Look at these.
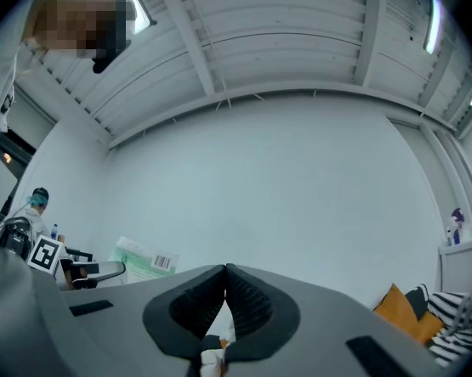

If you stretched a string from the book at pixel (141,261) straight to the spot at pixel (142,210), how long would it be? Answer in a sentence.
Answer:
As the crow flies, the book at pixel (141,261) to the spot at pixel (142,210) is 1002mm.
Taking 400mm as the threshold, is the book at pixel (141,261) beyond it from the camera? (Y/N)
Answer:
N.
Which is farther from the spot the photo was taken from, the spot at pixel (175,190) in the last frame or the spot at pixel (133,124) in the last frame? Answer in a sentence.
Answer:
Between the spot at pixel (175,190) in the last frame and the spot at pixel (133,124) in the last frame, the more distant from the lens is the spot at pixel (133,124) in the last frame.
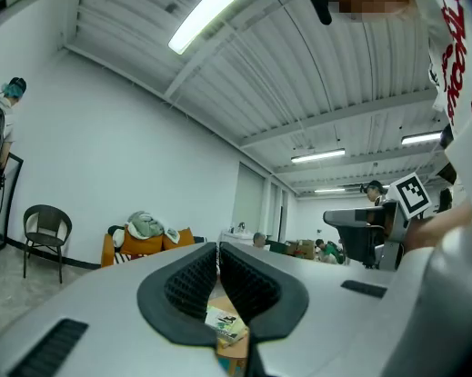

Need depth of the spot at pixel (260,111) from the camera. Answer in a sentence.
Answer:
From where the picture was taken, the spot at pixel (260,111) is about 2256mm away.
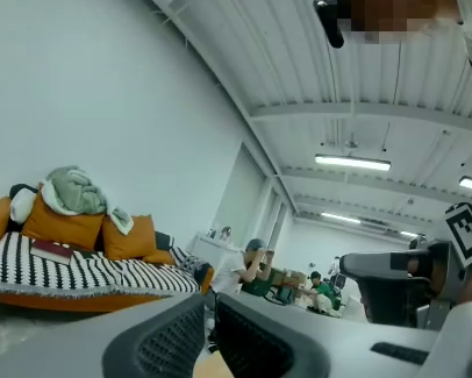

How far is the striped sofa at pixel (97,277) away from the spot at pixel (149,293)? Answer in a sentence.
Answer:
The segment joining the striped sofa at pixel (97,277) and the spot at pixel (149,293) has a length of 377mm.
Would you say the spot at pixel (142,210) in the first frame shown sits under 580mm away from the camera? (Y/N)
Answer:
N.
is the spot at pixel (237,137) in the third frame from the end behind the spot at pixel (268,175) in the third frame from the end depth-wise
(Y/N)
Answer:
Y.
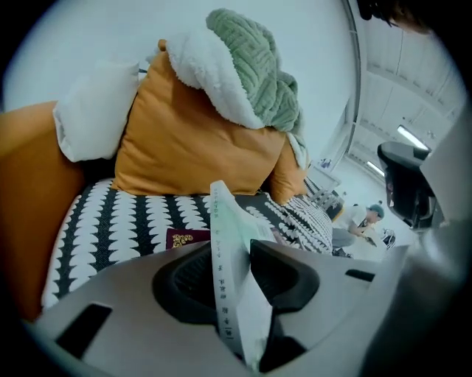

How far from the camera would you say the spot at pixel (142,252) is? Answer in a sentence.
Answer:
Along the camera's viewing axis, the spot at pixel (142,252) is 135mm out.
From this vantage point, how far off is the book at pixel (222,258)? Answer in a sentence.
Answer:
The depth of the book at pixel (222,258) is 74mm.
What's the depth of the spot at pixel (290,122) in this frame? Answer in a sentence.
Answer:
The depth of the spot at pixel (290,122) is 314mm.
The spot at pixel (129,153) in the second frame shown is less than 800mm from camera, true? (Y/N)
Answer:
N.
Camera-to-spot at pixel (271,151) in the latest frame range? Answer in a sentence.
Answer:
The spot at pixel (271,151) in the latest frame appears at a camera distance of 376mm.
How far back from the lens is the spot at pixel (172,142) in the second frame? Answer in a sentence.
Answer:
The camera is separated from the spot at pixel (172,142) in the second frame by 2075mm.
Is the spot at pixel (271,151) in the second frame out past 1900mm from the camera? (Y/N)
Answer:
Y.
